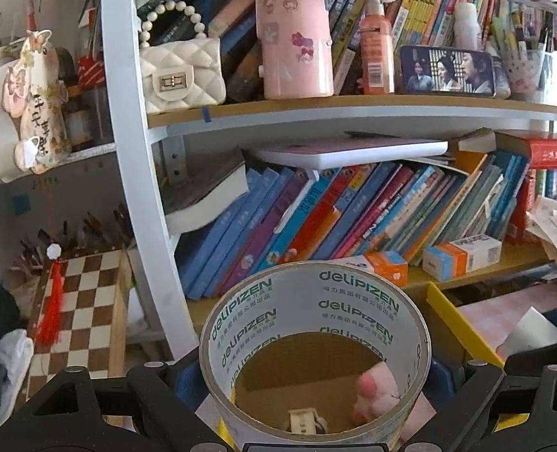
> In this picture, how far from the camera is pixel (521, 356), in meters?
0.151 meters
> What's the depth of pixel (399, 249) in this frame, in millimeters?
586 millimeters
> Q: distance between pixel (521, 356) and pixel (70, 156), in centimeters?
54.2 centimeters
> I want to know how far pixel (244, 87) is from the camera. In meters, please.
0.468 meters
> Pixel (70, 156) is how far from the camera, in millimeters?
450 millimeters
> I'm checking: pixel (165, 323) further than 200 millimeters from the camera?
Yep
